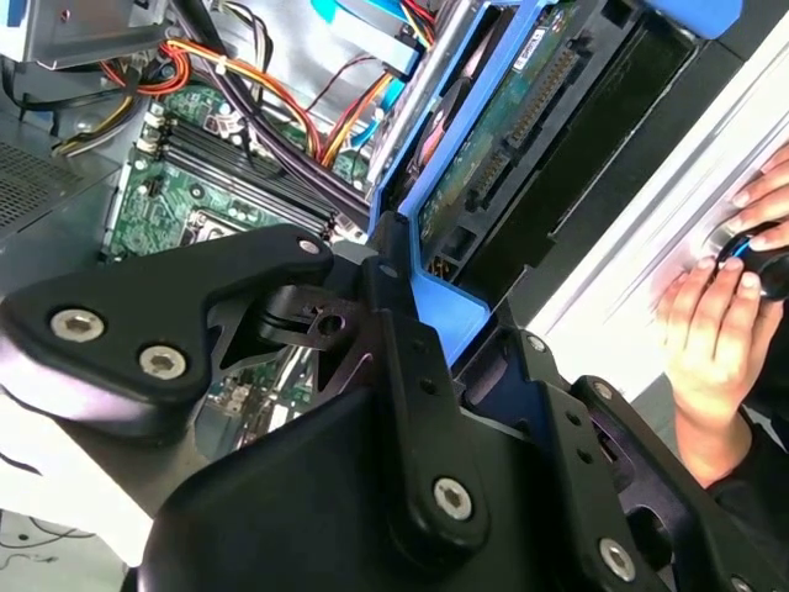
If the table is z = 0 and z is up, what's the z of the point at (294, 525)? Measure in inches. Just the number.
13.3

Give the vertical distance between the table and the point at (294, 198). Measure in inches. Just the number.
0.7

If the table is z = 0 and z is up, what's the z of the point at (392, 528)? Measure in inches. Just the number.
13.2

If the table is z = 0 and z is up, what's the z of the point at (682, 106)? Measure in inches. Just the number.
6.9

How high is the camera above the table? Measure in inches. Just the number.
14.8

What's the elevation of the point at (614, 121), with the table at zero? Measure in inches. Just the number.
10.1

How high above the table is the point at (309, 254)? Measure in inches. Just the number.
10.8

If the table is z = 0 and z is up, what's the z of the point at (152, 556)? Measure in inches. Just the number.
13.6

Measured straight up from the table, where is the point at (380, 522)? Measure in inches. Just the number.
13.2

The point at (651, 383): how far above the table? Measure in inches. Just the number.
0.0

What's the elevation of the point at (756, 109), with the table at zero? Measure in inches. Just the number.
0.0

